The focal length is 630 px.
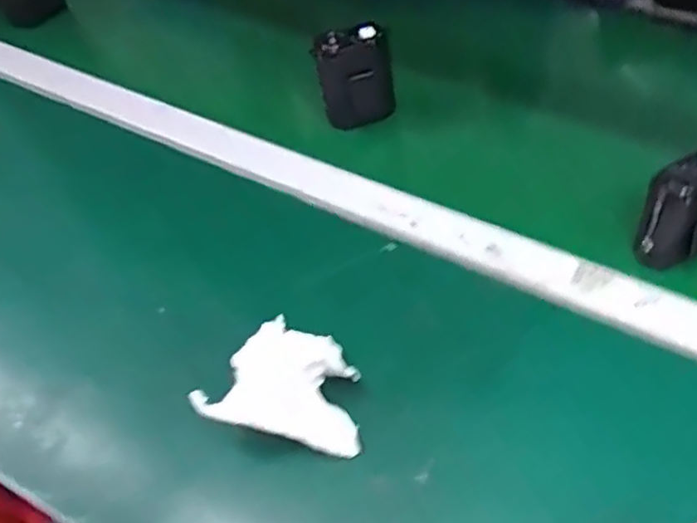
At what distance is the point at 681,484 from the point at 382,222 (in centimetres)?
31.0

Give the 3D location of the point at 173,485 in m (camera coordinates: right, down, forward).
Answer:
(-0.242, 0.323, 0.948)

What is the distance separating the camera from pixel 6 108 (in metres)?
0.739

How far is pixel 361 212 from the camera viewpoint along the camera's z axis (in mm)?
549

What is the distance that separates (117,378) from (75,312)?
101 mm

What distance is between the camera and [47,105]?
2.307ft

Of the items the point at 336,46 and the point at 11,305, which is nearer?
the point at 336,46

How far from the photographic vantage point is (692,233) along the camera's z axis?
1.433 ft

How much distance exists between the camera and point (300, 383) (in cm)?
41.5

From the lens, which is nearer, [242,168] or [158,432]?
[242,168]

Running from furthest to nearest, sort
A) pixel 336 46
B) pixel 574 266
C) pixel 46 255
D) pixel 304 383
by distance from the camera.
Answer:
pixel 46 255
pixel 336 46
pixel 574 266
pixel 304 383

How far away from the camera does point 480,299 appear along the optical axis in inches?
18.86

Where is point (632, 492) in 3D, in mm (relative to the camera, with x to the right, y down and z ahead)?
(211, 173, 430)

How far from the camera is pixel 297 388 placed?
414 mm

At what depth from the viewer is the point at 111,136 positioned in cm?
67.2

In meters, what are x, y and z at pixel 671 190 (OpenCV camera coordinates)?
(0.233, -0.052, 0.427)

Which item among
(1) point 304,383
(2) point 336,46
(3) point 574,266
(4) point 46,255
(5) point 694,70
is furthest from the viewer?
(4) point 46,255

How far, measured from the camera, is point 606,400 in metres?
0.438

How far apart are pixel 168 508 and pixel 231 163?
22.87 inches

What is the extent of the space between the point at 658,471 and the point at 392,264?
0.262m

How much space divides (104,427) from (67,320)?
16.0cm

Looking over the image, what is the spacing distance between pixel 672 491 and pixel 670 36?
2.032 ft

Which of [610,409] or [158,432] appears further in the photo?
[158,432]
